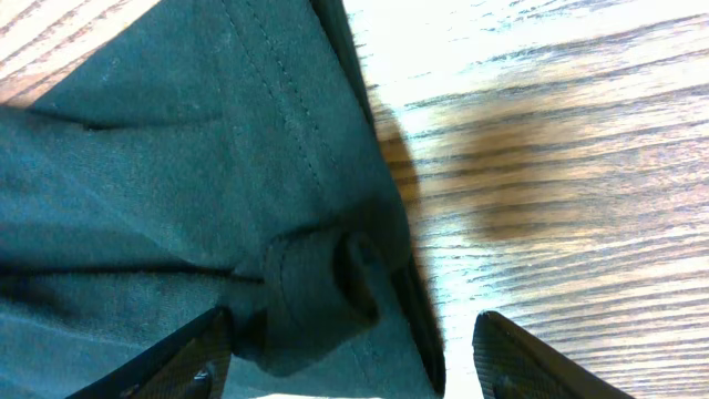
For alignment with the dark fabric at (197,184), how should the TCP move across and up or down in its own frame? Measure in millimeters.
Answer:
55 mm left, then 22 mm up.
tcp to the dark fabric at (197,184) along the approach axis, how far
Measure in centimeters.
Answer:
4.6 cm.
